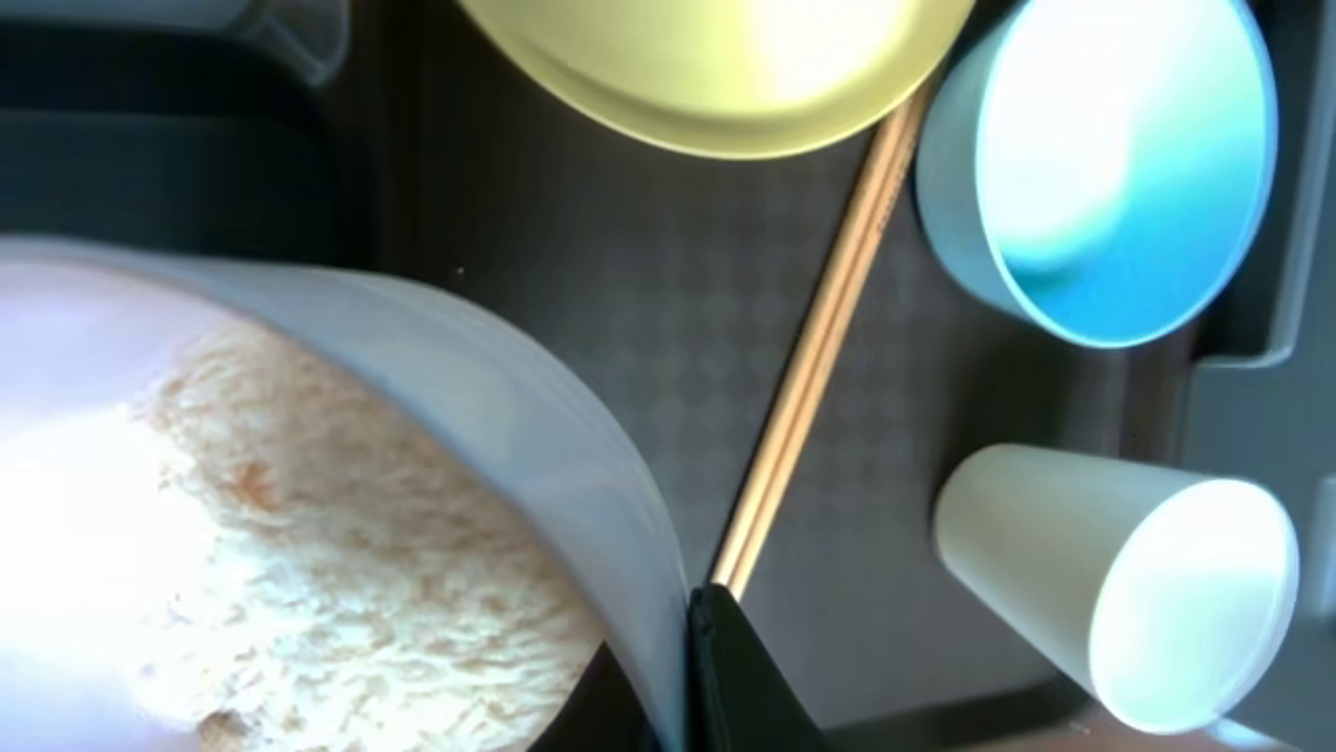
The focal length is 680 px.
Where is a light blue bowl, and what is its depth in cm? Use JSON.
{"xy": [1096, 155], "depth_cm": 25.6}
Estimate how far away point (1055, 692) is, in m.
0.297
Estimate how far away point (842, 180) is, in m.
0.233
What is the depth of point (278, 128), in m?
0.183
